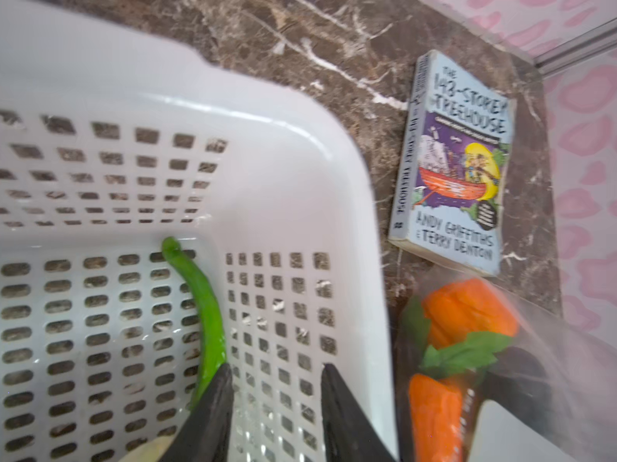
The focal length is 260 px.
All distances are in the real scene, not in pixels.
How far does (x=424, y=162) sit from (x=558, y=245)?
1.590 feet

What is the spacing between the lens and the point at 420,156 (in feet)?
0.872

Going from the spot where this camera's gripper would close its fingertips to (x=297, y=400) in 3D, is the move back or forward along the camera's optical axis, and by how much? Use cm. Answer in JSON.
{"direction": "forward", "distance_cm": 2.9}

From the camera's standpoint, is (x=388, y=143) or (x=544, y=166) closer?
(x=388, y=143)

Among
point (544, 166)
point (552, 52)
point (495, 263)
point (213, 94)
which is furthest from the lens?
point (552, 52)

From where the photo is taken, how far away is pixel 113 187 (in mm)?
87

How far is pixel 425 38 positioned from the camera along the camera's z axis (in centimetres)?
31.9

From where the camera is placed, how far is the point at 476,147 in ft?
1.026

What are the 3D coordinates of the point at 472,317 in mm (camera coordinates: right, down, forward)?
(129, 64, 226)

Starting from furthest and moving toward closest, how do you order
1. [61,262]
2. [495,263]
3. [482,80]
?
[482,80], [495,263], [61,262]

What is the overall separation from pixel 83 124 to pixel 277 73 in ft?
0.566

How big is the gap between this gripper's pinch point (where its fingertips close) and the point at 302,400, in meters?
0.035

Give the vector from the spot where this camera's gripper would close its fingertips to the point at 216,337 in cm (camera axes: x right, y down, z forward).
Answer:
(-4.1, 0.8, 5.3)

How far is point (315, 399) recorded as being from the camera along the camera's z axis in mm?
112

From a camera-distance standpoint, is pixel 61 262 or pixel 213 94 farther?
pixel 61 262

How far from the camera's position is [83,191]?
84 millimetres

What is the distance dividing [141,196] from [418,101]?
28.1cm

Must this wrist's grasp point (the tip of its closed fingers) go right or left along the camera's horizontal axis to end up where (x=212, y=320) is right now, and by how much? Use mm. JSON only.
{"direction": "left", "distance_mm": 44}

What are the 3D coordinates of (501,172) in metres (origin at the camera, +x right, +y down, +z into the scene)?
(0.214, -0.062, 0.323)

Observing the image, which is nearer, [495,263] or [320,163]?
[320,163]

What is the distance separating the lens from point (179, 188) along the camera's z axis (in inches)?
4.01

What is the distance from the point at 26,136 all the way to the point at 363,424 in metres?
0.111

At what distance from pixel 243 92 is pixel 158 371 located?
148 mm

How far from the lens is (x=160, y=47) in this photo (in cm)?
6.1

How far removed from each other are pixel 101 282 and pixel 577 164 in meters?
0.743

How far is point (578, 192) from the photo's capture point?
547mm

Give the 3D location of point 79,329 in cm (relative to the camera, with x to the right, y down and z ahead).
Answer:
(-11.9, 4.8, 12.0)
